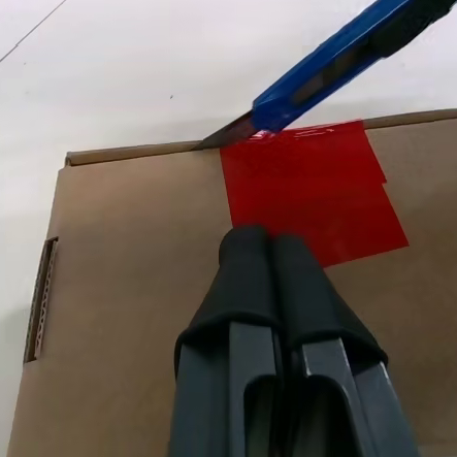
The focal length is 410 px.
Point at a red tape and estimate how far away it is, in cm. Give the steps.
Position in the image: (314, 191)
Endpoints: (231, 216), (385, 178)
Span in pixels = √((385 − 231)² + (216 − 178)²) = 159 px
Physical span ≈ 4.9 cm
Distance from the camera = focal length × physical span / span in pixels = 410 × 4.9 / 159 = 12.6 cm
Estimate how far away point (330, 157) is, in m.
0.130
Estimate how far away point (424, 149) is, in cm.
13.1
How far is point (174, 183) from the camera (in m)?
0.128
